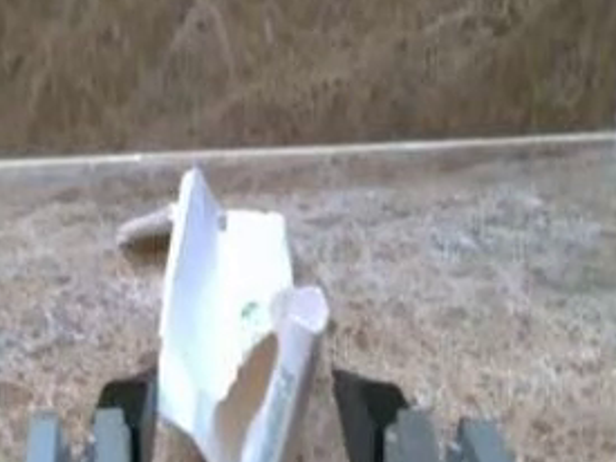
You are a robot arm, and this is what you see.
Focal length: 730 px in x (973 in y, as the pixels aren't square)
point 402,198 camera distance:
411 millimetres
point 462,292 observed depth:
344 millimetres
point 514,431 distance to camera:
277 millimetres
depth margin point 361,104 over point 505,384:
156 millimetres
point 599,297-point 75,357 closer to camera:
point 75,357
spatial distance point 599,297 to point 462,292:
61 millimetres
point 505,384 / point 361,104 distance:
191 millimetres
